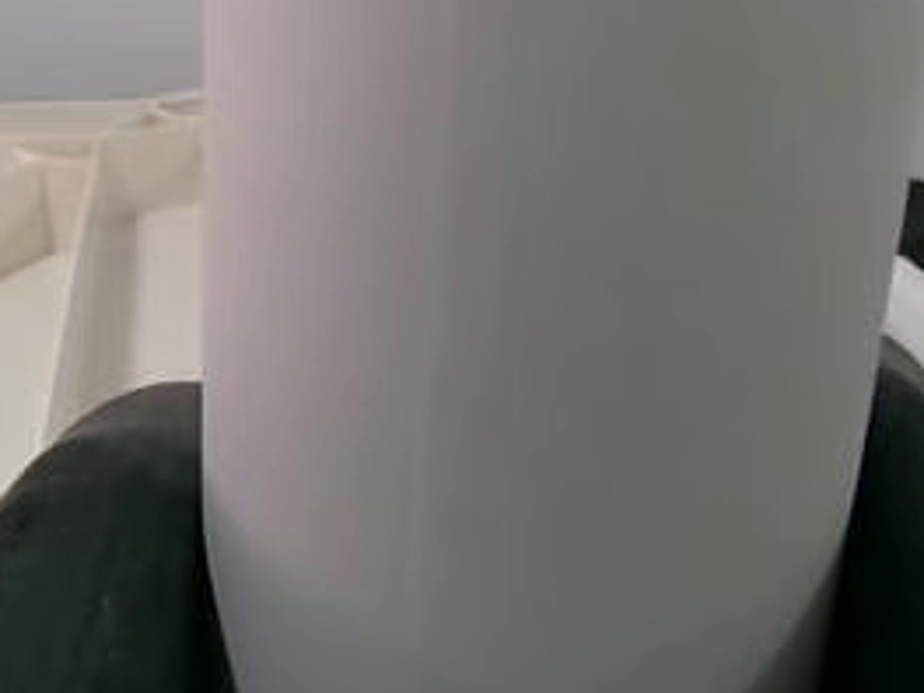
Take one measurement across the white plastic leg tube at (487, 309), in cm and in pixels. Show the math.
True span ≈ 3.1 cm
Edge pixels: (207, 306), (876, 315)
Apparent span = √((876 - 207)² + (315 - 306)²) = 669 px
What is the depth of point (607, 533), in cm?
6.2
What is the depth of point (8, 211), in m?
0.449
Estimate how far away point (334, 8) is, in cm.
6.0
